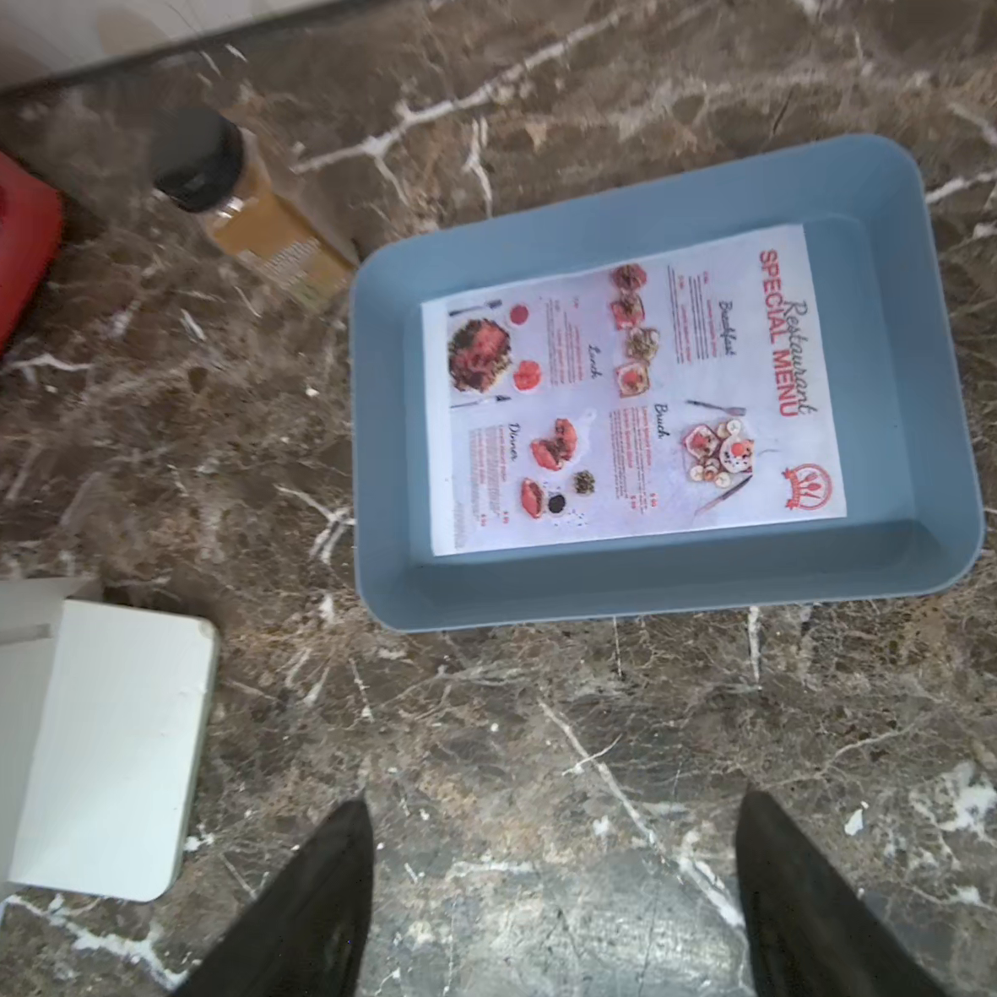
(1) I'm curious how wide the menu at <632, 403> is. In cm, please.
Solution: Maybe 13.6 cm.
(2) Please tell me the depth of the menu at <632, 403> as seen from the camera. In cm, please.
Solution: It's roughly 29.2 cm from the lens.
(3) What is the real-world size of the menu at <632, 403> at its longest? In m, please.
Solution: around 0.208 m
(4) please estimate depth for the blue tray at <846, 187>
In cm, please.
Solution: I'd estimate 26.3 cm.
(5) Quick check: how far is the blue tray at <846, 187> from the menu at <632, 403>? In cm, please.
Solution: It comes to 13.3 cm.
